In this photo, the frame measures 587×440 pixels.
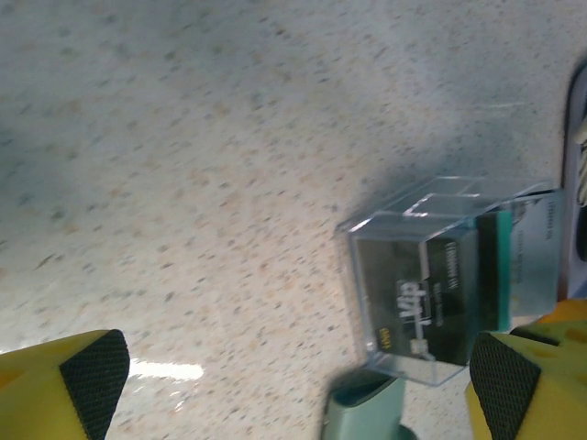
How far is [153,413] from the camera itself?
16.0 cm

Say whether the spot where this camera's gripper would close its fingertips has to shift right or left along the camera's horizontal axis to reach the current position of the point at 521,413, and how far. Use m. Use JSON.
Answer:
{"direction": "right", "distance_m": 0.046}

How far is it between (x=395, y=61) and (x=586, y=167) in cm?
29.0

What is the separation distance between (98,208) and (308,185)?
9.8 cm

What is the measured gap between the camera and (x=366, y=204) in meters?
0.214

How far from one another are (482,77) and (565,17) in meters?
0.139

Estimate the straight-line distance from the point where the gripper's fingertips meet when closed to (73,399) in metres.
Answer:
0.051

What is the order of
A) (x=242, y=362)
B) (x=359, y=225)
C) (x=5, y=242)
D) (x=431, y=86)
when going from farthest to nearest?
(x=431, y=86) > (x=359, y=225) > (x=242, y=362) > (x=5, y=242)

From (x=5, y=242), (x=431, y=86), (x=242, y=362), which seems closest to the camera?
(x=5, y=242)

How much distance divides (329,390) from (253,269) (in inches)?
4.25

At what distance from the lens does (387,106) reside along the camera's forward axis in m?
0.209

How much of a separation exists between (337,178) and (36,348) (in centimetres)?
15.3

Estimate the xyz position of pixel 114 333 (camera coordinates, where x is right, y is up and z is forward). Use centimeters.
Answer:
(-4.4, -2.8, 8.7)

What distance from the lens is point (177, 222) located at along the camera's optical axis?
0.491ft

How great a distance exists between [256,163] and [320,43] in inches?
2.66

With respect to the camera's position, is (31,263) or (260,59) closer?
(31,263)

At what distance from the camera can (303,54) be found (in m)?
0.169

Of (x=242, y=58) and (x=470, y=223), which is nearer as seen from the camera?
(x=242, y=58)

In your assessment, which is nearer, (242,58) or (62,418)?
(62,418)

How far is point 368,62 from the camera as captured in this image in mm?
193

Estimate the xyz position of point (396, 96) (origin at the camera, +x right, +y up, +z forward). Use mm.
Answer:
(61, 73, 211)

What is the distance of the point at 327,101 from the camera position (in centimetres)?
18.3

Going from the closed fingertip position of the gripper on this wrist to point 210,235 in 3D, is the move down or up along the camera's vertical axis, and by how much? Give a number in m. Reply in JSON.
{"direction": "up", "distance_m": 0.027}

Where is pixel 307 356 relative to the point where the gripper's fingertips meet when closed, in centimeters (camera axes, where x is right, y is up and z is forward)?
(0.7, -4.6, 11.7)

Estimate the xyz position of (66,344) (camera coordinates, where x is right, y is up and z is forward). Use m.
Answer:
(-0.051, -0.028, 0.080)

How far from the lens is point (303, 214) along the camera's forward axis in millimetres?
188

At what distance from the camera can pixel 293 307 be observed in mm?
196
